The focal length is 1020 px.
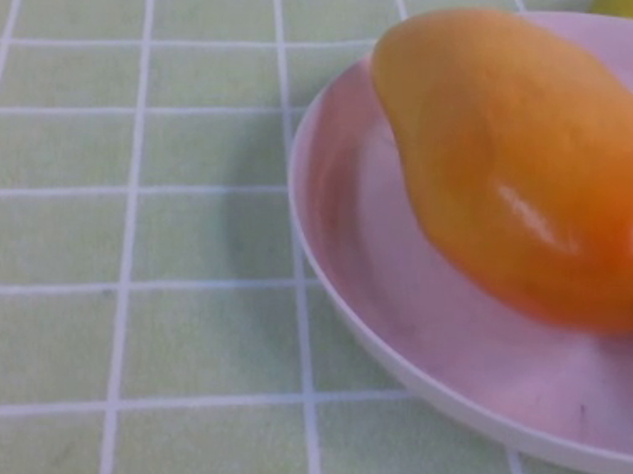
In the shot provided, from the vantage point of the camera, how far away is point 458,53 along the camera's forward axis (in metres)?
0.270

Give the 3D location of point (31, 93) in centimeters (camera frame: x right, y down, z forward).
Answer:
(-9.6, -4.9, 34.9)

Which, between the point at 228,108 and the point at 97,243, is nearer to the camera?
the point at 97,243

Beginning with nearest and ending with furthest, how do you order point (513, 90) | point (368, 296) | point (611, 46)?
point (513, 90), point (368, 296), point (611, 46)

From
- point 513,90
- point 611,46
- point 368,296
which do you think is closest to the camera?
point 513,90

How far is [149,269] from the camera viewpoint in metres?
0.292

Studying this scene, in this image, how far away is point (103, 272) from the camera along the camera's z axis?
291mm

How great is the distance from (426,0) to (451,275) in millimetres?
155

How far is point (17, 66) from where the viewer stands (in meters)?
0.360

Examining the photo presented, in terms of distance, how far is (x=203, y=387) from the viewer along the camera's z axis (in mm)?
263

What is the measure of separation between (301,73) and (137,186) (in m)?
0.081

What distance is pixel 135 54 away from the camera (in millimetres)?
369

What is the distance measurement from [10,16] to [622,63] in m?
0.225

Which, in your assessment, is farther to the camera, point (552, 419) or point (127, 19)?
point (127, 19)

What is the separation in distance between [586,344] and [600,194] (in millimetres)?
58

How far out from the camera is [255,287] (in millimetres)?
289

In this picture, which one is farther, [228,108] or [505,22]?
[228,108]

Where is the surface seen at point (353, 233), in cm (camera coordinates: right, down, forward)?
(1.1, -0.1, 30.1)

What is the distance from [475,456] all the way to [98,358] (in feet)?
0.327

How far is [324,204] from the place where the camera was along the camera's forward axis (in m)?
0.304

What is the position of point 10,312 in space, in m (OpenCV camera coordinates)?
(-0.082, 0.020, 0.279)

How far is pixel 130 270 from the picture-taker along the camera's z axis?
292 mm

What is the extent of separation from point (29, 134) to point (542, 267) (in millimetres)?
180
